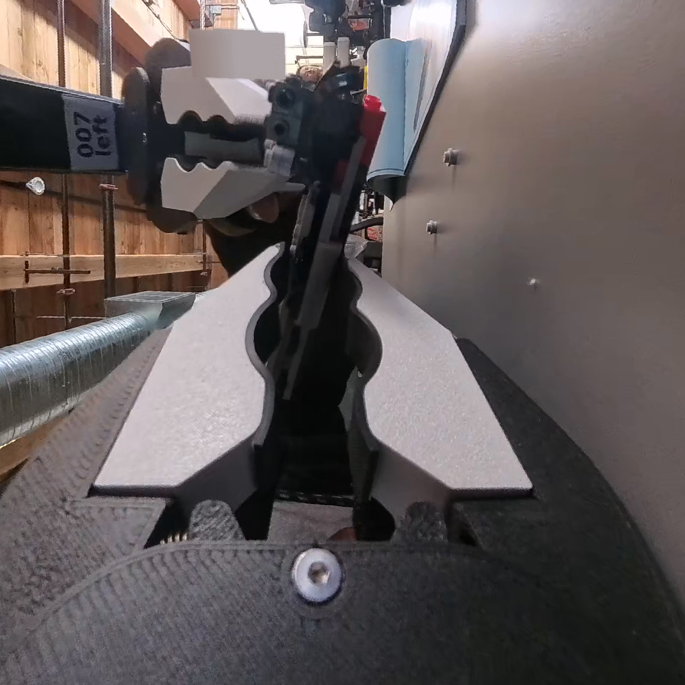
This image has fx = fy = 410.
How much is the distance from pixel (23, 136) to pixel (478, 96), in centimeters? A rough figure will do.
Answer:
Approx. 22 centimeters
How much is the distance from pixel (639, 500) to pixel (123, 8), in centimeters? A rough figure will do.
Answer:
Approx. 509 centimeters
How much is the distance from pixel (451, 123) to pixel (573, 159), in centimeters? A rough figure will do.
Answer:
Approx. 13 centimeters
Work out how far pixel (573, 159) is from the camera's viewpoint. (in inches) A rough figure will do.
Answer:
Approx. 3 inches
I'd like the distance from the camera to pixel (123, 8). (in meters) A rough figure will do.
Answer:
Approx. 3.41 meters
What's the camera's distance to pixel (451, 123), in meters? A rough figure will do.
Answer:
Approx. 0.19 meters
